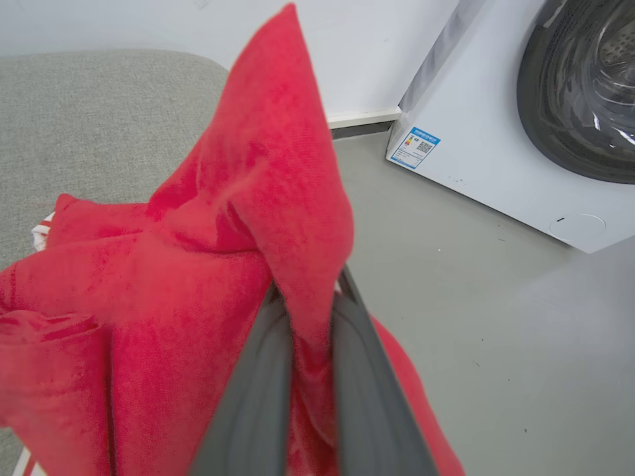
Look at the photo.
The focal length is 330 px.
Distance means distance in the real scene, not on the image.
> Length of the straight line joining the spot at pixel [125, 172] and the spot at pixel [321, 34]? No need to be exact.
44cm
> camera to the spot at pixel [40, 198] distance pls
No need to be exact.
20cm
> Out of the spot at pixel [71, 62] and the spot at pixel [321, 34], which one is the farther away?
The spot at pixel [321, 34]
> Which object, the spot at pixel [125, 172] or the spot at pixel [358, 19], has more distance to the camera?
The spot at pixel [358, 19]
